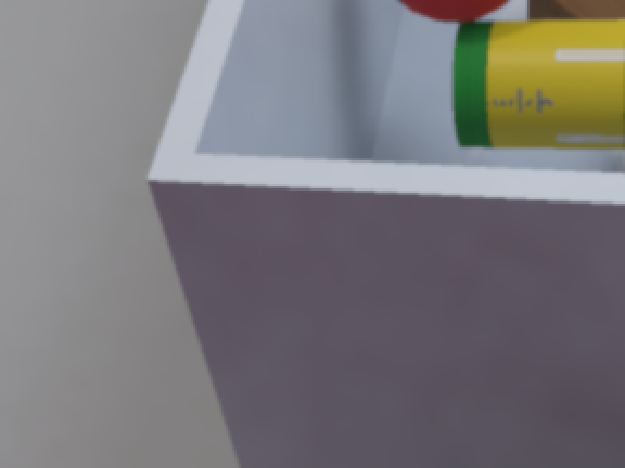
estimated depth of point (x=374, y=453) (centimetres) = 53
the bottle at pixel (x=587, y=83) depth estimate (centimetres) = 59
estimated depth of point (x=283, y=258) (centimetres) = 46
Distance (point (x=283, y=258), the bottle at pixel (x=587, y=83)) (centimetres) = 20
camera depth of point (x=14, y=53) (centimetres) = 84
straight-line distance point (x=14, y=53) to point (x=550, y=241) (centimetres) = 49
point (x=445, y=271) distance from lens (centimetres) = 45
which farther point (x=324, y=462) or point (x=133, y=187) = point (x=133, y=187)
